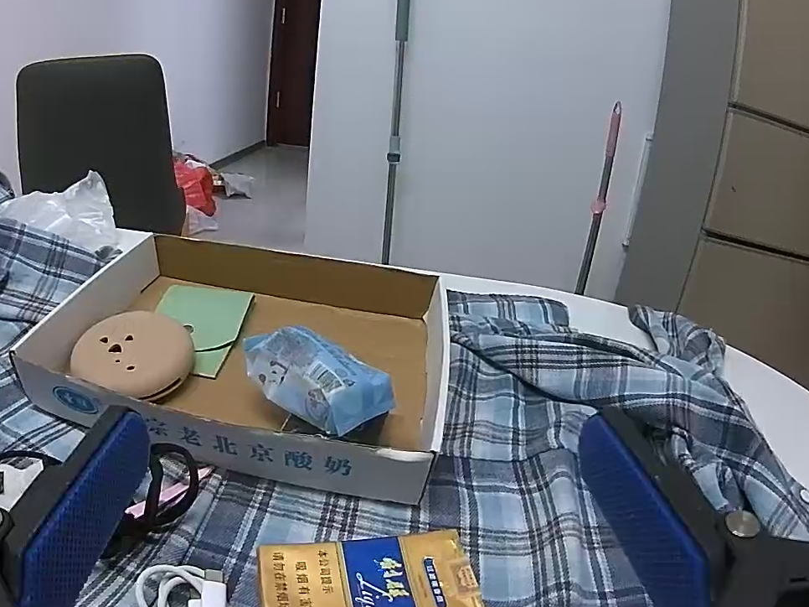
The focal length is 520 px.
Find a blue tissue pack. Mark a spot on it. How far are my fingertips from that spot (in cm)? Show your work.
Where the fingertips would meet: pixel (363, 404), depth ≈ 12.9 cm
Blue tissue pack: pixel (321, 382), depth ≈ 24.5 cm
Forward = object depth − fingertip depth = 24.5 − 12.9 = 11.6 cm
Right of the fingertips ≈ -1.9 cm
Down from the fingertips ≈ 2.2 cm
Distance = √(forward² + right² + down²) = √(11.6² + (-1.9)² + 2.2²) = 12.0 cm
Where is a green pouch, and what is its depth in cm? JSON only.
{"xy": [207, 319], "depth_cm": 35.8}
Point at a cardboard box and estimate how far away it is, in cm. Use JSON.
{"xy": [228, 443], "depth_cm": 23.3}
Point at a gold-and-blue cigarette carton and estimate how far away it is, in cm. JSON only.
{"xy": [375, 595], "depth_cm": 17.1}
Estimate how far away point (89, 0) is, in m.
1.876
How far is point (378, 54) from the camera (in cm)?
132.0
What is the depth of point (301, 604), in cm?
16.3
